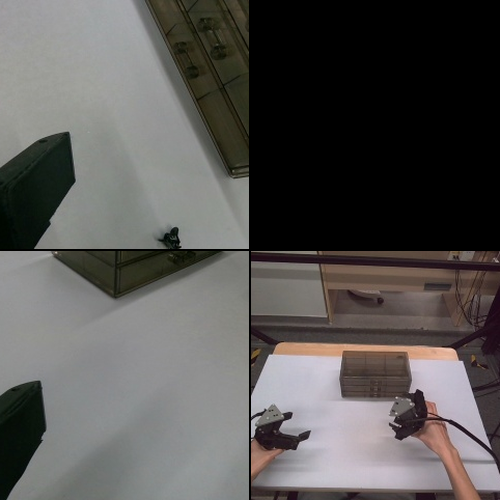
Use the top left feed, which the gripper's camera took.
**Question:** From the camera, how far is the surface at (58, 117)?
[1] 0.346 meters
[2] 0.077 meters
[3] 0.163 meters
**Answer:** 3

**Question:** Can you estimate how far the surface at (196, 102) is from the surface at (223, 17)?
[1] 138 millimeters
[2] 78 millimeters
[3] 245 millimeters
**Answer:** 2

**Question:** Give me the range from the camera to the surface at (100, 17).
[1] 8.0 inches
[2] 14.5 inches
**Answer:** 1

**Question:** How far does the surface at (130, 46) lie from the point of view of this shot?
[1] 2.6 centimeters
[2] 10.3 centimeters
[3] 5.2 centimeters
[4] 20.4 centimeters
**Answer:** 4

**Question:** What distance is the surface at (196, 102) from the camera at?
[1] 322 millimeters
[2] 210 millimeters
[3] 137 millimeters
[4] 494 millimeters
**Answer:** 2

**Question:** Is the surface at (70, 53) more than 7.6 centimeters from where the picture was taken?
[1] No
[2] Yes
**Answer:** 2

